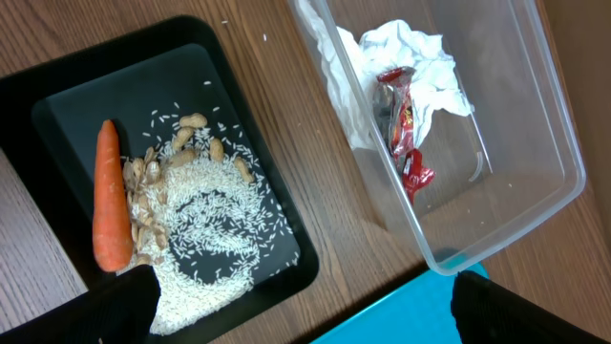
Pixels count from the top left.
[request] do i go right to grab the carrot located at (113,244)? Write 1 for yes and 0 for no.
[reply] 0
[request] How much more must the gripper move forward for its fingers to be level with the carrot located at (113,244)?
[reply] Approx. 14.3 centimeters
[request] Tell me the sideways distance I'd have to cover to line up with the black tray located at (48,157).
[reply] Left by 23.2 centimeters
[request] What is the forward (approach-axis) distance from the jaw tips to the black tray located at (48,157)?
[reply] Approx. 18.2 centimeters
